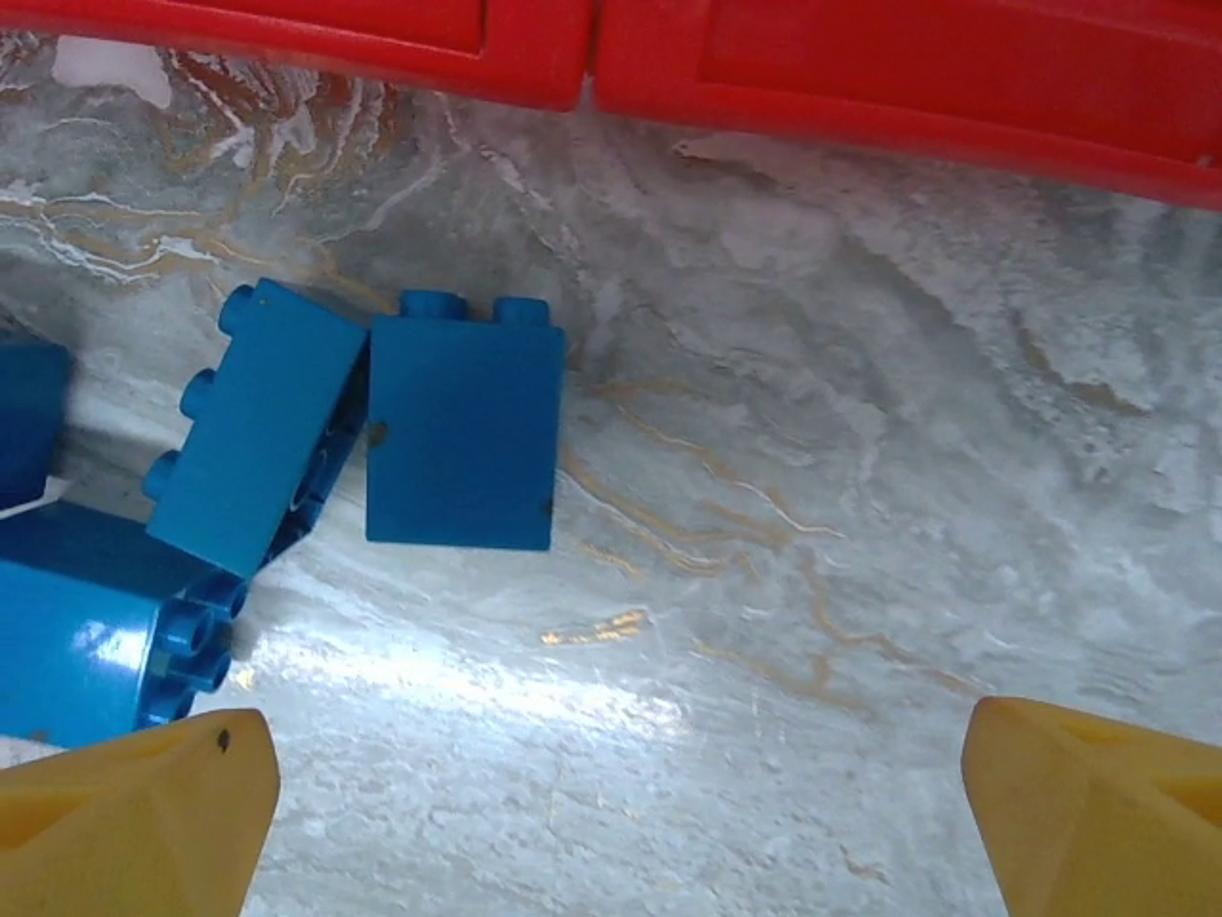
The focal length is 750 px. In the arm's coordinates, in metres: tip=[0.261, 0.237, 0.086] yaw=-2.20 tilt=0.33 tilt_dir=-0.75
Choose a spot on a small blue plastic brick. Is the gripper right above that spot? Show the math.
Small blue plastic brick: pixel (277, 411)
Going straight down, the gripper lands at: (605, 584)
Gap right in the image ≈ -0.054 m
Gap up in the image ≈ 0.041 m
Image right, in the arm's axes = (cos(yaw), sin(yaw)) = (cos(-2.20), sin(-2.20)) = (-0.589, -0.808)
Image up, in the arm's axes = (-sin(yaw), cos(yaw)) = (0.808, -0.589)
Move = gap right × image right + gap up × image up = -0.054 × (-0.589, -0.808) + 0.041 × (0.808, -0.589) = (0.065, 0.019) m
New position = tip + move = (0.261, 0.237) + (0.065, 0.019) = (0.326, 0.256) m
Length of the move = √(0.065² + 0.019²) = 0.068 m
Lined up (within 0.02 m)? 0.068 ≥ 0.02, so no
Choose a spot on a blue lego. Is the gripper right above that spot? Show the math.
Blue lego: pixel (464, 392)
Going straight down, the gripper lands at: (605, 584)
Gap right in the image ≈ -0.023 m
Gap up in the image ≈ 0.044 m
Image right, in the arm's axes = (cos(yaw), sin(yaw)) = (cos(-2.20), sin(-2.20)) = (-0.589, -0.808)
Image up, in the arm's axes = (-sin(yaw), cos(yaw)) = (0.808, -0.589)
Move = gap right × image right + gap up × image up = -0.023 × (-0.589, -0.808) + 0.044 × (0.808, -0.589) = (0.049, -0.007) m
New position = tip + move = (0.261, 0.237) + (0.049, -0.007) = (0.310, 0.230) m
Length of the move = √(0.049² + (-0.007)²) = 0.049 m
Lined up (within 0.02 m)? 0.049 ≥ 0.02, so no
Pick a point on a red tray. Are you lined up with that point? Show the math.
Red tray: pixel (1079, 90)
Going straight down, the gripper lands at: (605, 584)
Gap right in the image ≈ 0.075 m
Gap up in the image ≈ 0.089 m
Image right, in the arm's axes = (cos(yaw), sin(yaw)) = (cos(-2.20), sin(-2.20)) = (-0.589, -0.808)
Image up, in the arm's axes = (-sin(yaw), cos(yaw)) = (0.808, -0.589)
Move = gap right × image right + gap up × image up = 0.075 × (-0.589, -0.808) + 0.089 × (0.808, -0.589) = (0.028, -0.113) m
New position = tip + move = (0.261, 0.237) + (0.028, -0.113) = (0.289, 0.124) m
Length of the move = √(0.028² + (-0.113)²) = 0.116 m
Lined up (within 0.02 m)? 0.116 ≥ 0.02, so no
